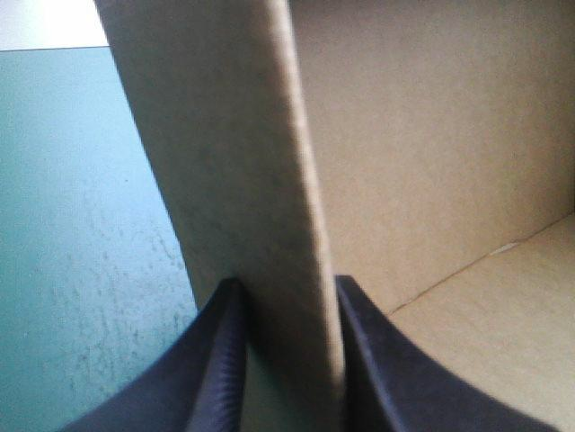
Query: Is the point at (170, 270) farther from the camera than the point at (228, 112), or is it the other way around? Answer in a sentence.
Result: Of the two, the point at (170, 270) and the point at (228, 112), the farther is the point at (170, 270).
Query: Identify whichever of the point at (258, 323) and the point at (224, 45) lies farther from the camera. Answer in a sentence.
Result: Of the point at (258, 323) and the point at (224, 45), the more distant from the viewpoint is the point at (258, 323).
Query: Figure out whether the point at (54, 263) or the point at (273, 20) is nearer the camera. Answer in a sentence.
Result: Of the point at (54, 263) and the point at (273, 20), the one nearer the lens is the point at (273, 20).
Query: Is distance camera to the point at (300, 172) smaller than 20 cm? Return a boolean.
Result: True
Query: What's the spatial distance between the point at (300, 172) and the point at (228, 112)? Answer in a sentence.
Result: A string stretched from the point at (300, 172) to the point at (228, 112) would measure 2.2 cm.
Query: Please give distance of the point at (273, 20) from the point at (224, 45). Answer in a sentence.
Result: The distance from the point at (273, 20) to the point at (224, 45) is 1.4 cm.
